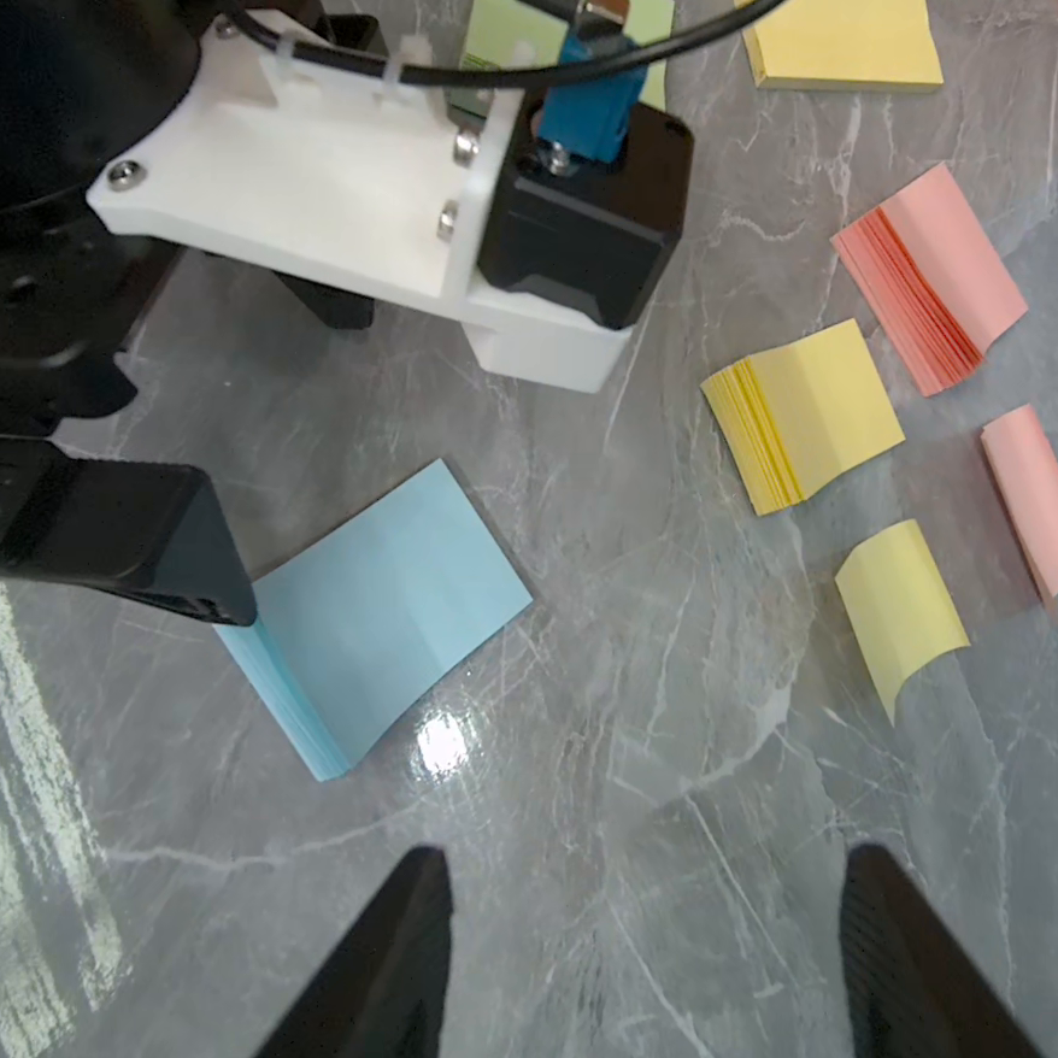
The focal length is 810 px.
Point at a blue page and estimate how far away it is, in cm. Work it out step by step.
Position in the image: (397, 597)
Endpoints: (324, 538), (427, 691)
Size in the image = √((427 − 324)² + (691 − 538)²) = 184 px
Physical size ≈ 5.2 cm
Distance = focal length × physical size ÷ size in the image = 810 × 5.2 ÷ 184 = 22.9 cm
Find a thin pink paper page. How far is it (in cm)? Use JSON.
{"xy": [1015, 440], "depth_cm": 35.9}
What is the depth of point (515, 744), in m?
0.256
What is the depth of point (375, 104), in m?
0.139
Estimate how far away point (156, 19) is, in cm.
13.5
